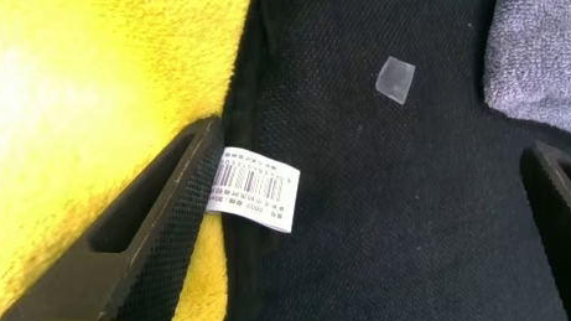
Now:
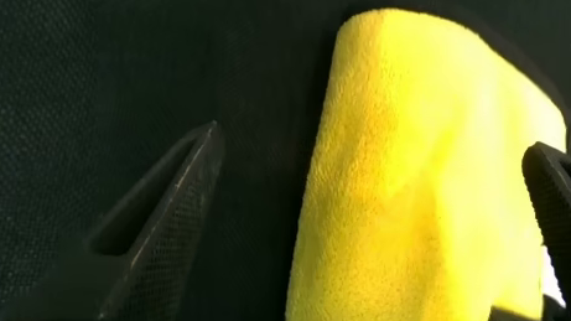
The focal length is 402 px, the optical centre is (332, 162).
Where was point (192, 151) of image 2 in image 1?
on the gripper
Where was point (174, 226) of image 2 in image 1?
on the gripper
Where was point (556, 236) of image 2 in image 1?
on the gripper
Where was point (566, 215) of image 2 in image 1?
on the gripper
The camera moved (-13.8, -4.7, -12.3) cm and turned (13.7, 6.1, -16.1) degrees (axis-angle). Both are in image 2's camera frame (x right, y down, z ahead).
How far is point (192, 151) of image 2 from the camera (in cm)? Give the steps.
Same point in image 1: it moves with the camera, so can't triangulate
Depth by eye ~ 10.1 cm
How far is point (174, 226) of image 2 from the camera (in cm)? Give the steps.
Same point in image 1: it moves with the camera, so can't triangulate
Depth by eye ~ 8.8 cm
